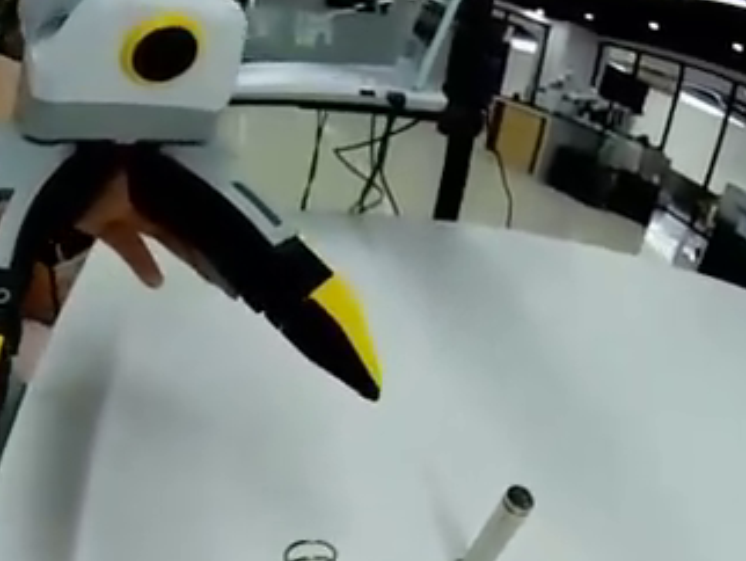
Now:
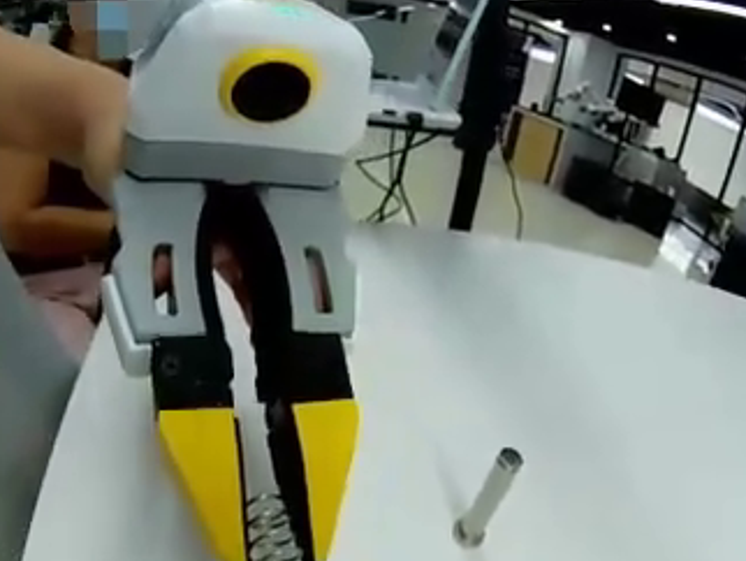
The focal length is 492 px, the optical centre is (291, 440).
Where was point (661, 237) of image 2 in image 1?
[646, 225]
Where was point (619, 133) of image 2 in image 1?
[603, 121]
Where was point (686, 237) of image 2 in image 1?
[672, 225]
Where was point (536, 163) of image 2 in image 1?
[519, 152]
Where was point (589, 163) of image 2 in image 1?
[573, 151]
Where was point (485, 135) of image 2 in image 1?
[471, 120]
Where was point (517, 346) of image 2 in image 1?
[515, 347]
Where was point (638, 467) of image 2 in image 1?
[651, 482]
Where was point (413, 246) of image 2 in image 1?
[397, 238]
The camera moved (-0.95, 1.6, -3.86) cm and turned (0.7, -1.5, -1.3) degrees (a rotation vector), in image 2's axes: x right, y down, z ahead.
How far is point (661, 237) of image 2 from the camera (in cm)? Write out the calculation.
In image 1: (646, 225)
Lens distortion: too large to triangulate
Estimated depth ≈ 353.4 cm
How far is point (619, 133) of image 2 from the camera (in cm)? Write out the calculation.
In image 1: (603, 121)
Lens distortion: too large to triangulate
Estimated depth ≈ 331.1 cm
